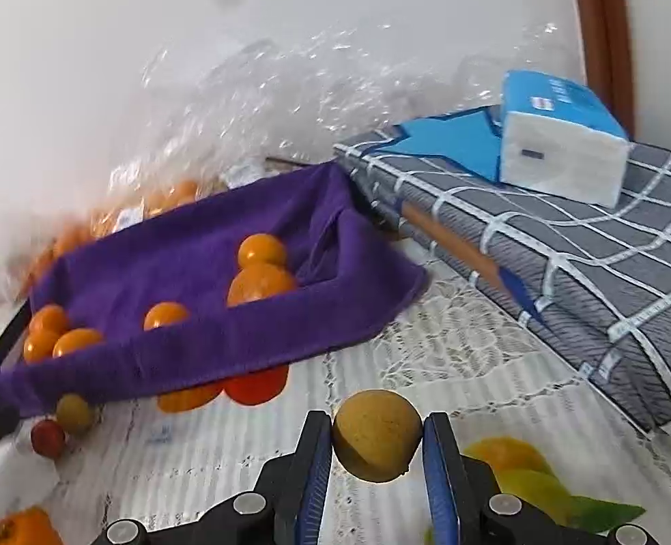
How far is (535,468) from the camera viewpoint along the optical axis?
0.428 ft

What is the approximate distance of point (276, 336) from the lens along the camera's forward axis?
211 millimetres

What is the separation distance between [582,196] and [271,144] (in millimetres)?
326

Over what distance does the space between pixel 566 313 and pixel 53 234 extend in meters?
0.58

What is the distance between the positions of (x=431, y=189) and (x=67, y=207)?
56.7 cm

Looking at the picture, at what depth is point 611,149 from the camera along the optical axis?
223mm

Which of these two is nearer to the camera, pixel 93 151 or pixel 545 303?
pixel 545 303

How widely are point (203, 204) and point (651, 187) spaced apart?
1.272 feet

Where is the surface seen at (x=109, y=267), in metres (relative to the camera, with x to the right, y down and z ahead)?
(-0.236, -0.011, 0.394)

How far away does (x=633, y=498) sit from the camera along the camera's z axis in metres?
0.10

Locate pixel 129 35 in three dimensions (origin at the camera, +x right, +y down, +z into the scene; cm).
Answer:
(-28.2, -32.3, 45.2)

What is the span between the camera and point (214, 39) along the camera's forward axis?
0.47 metres

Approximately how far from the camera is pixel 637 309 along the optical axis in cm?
13.5

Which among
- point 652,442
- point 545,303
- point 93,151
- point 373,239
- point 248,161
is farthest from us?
point 93,151

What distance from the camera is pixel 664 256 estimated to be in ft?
0.59

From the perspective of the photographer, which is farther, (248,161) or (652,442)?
(248,161)

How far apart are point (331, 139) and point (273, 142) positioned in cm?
6.5

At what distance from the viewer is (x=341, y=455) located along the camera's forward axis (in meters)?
0.11

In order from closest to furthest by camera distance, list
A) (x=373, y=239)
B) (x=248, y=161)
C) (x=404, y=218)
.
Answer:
(x=373, y=239) < (x=404, y=218) < (x=248, y=161)

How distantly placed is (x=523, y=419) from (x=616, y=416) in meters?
0.04

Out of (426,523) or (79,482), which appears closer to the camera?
(426,523)

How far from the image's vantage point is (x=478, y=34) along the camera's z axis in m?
0.47

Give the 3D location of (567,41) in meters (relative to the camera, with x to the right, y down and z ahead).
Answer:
(0.313, -0.339, 0.464)
